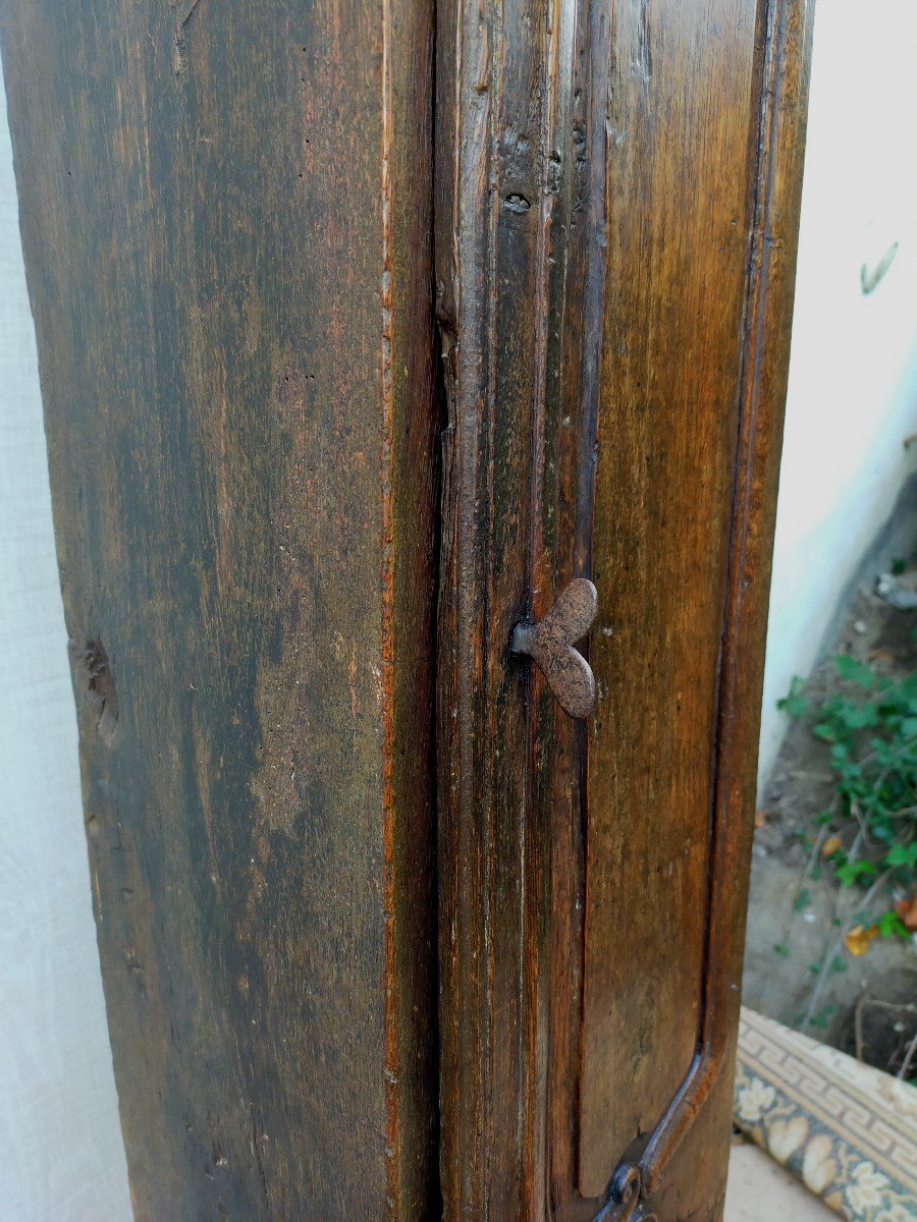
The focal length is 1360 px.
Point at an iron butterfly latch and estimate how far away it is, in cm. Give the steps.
Pixel: (560, 647)
Edge pixels: (564, 711), (567, 587)
Size in pixels = sqrt((567 - 564)**2 + (711 - 587)**2) = 124 px
Real size ~ 5.0 cm
Depth = focal length * real size / size in pixels = 1360 * 5.0 / 124 = 54.8 cm
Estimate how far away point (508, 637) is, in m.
0.558
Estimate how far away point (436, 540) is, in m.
0.545
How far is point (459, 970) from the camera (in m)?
0.564
